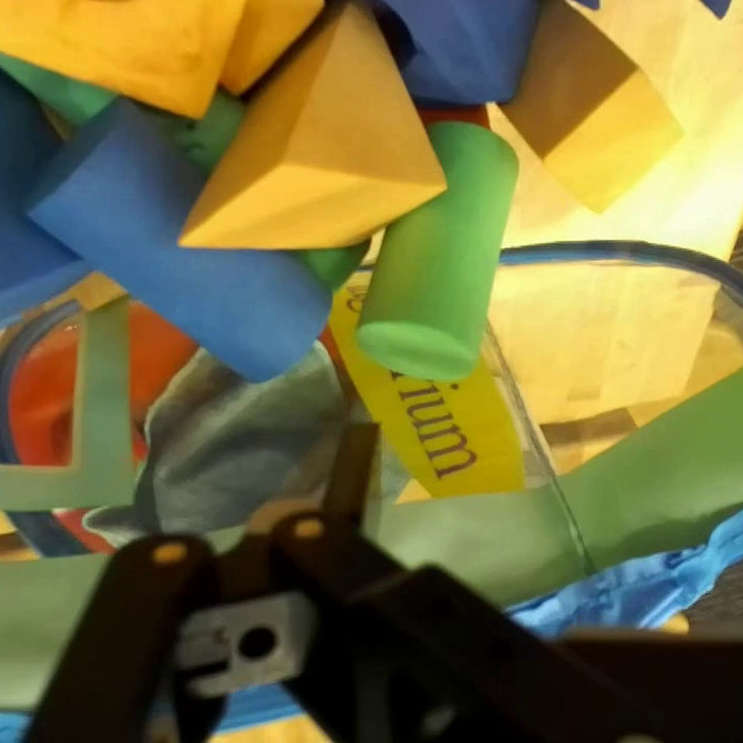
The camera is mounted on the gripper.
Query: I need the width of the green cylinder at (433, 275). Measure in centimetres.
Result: 3.6
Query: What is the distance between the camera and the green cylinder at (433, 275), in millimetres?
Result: 223
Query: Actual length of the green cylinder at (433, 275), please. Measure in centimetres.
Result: 8.2
